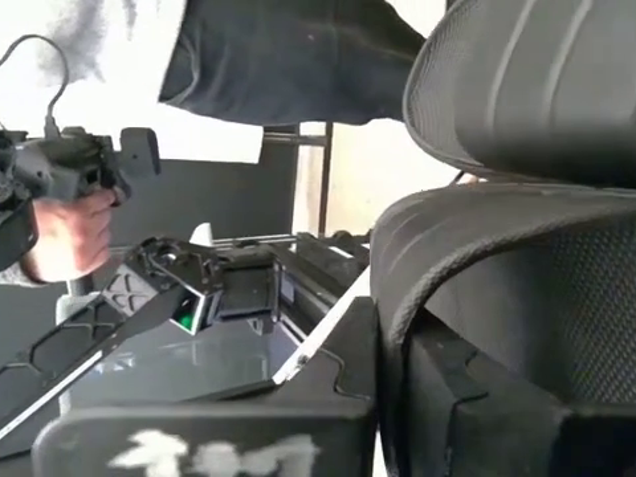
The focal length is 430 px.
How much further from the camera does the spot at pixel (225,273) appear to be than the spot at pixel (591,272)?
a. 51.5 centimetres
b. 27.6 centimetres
b
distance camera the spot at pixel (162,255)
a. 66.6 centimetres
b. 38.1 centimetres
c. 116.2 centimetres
b
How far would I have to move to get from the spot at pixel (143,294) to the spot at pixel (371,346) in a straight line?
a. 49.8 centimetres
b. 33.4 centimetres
b
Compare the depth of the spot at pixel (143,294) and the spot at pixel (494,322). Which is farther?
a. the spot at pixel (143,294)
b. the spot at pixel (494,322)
a
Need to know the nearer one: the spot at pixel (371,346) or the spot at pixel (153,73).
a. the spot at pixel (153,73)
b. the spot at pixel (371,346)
b
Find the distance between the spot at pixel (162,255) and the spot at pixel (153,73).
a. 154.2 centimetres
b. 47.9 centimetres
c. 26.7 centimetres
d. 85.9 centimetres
c
